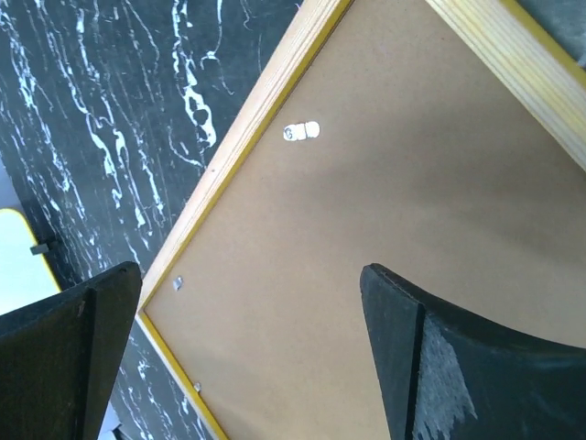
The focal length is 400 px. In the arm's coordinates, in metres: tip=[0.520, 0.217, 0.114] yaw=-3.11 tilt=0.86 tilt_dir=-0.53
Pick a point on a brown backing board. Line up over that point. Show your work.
Brown backing board: pixel (434, 188)
Spot straight below the gripper: (368, 204)
Error right in the image ≈ 0.032 m
Error up in the image ≈ 0.017 m
Image right, in the arm's axes = (cos(yaw), sin(yaw)) = (cos(-3.11), sin(-3.11)) = (-1.000, -0.032)
Image up, in the arm's axes = (-sin(yaw), cos(yaw)) = (0.032, -1.000)
Move = error right × image right + error up × image up = 0.032 × (-1.000, -0.032) + 0.017 × (0.032, -1.000) = (-0.031, -0.018) m
Goal = tip + move = (0.520, 0.217) + (-0.031, -0.018) = (0.489, 0.199) m
Distance to move = √((-0.031)² + (-0.018)²) = 0.036 m
Lined up before the move (within 0.02 m)? 0.036 ≥ 0.02, so no
